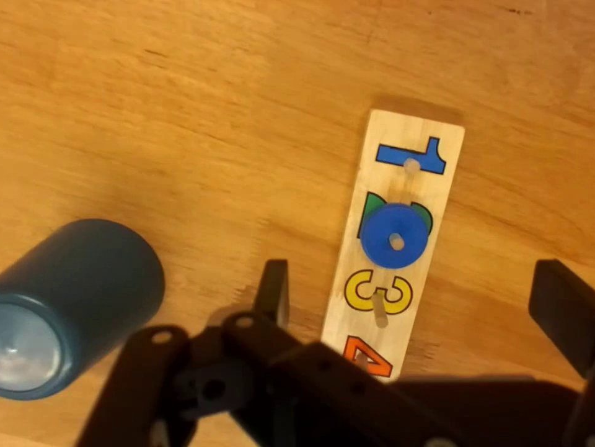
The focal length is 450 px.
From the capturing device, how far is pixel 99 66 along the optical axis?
0.261 metres

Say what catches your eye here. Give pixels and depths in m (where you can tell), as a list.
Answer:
- desk [212,112]: 0.263 m
- blue ring [383,236]
- upside-down blue cup [77,286]: 0.221 m
- wooden stand [386,180]: 0.261 m

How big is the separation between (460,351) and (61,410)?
0.271 m

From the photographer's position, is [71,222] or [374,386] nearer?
[374,386]

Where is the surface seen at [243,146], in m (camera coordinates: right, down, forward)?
(-0.031, -0.044, 0.267)

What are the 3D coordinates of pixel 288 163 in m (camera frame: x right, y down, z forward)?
(-0.005, -0.035, 0.268)

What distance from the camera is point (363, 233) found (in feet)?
0.854

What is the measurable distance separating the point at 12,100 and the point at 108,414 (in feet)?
0.808

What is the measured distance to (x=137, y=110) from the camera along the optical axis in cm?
26.6

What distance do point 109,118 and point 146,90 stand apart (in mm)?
27

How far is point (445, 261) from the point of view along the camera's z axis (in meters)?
0.276

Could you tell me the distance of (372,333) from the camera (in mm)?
284

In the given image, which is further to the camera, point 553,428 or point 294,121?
point 294,121

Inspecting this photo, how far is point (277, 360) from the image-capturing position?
9.3 centimetres

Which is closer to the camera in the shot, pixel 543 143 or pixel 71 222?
pixel 543 143

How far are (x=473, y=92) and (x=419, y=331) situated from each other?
0.493 feet

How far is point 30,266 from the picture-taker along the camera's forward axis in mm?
222

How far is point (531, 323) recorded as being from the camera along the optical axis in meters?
0.282
